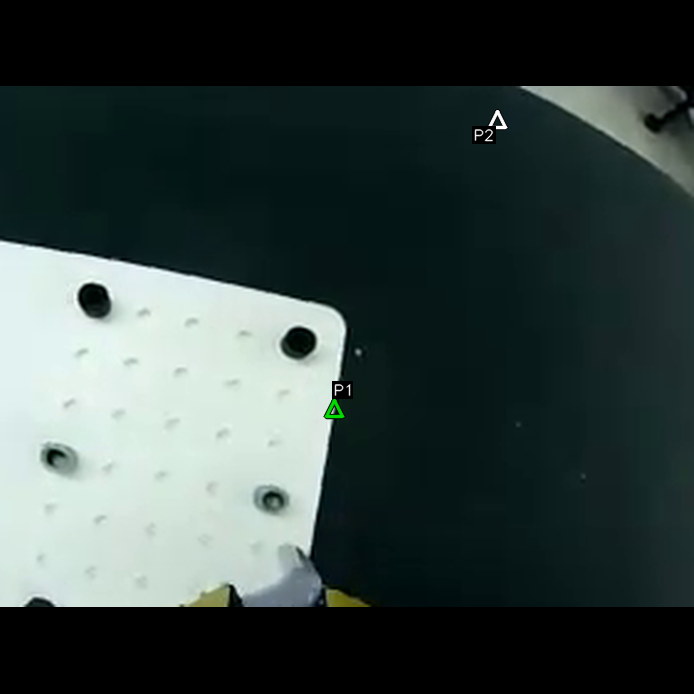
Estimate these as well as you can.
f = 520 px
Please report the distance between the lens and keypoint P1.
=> 21.4 centimeters
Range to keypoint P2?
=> 28.6 centimeters
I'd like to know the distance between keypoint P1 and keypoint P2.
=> 20.4 centimeters
